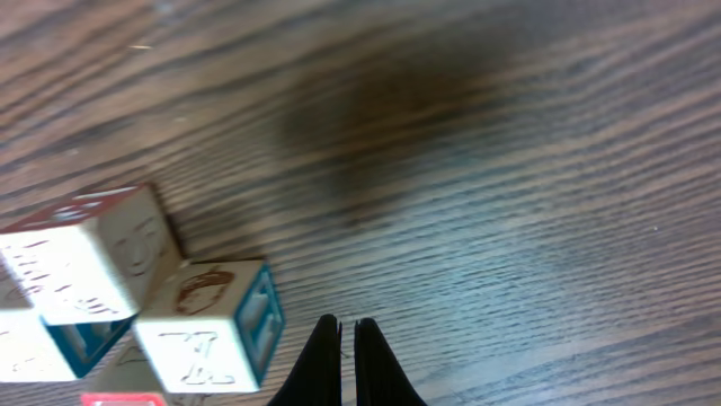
(1) I'm wondering how far the point at <644, 364> is from the point at <186, 244>. (in m) Digits only.
Solution: 0.164
(2) Do you think the point at <340, 95> or the point at <186, 244> is closer to the camera?
Solution: point at <340, 95>
(3) Depth estimate for the point at <213, 272>, please. (in m) Digits only.
Solution: 0.121
(4) Can you tell how far the point at <126, 112> is from the camera (m)? Digits only.
Solution: 0.109
(5) Say the depth of the point at <644, 364>. (in m) Digits only.
Solution: 0.125
(6) Estimate depth: the point at <373, 285>. (in m) Digits only.
Solution: 0.125
(7) What's the 3D distance the point at <373, 285> to the point at <126, 112> (m)? Digits only.
Solution: 0.095
